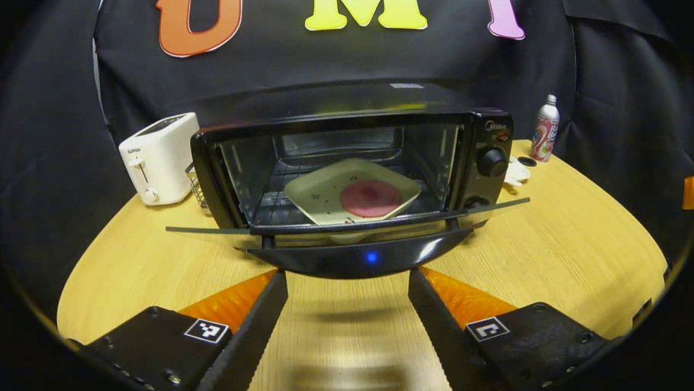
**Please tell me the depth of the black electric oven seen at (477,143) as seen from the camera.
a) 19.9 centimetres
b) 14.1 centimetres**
a) 19.9 centimetres

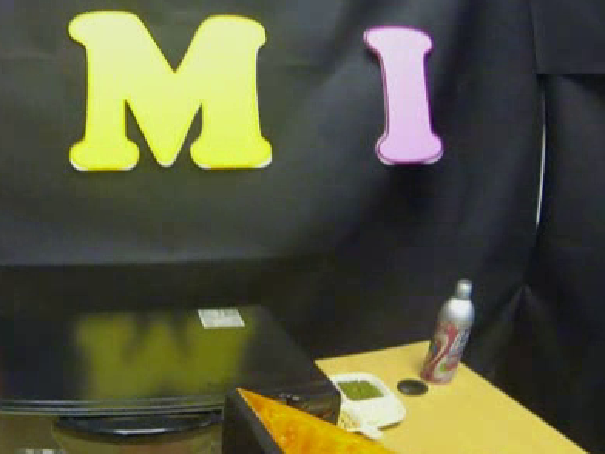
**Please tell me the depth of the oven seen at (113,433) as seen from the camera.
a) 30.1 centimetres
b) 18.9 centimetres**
a) 30.1 centimetres

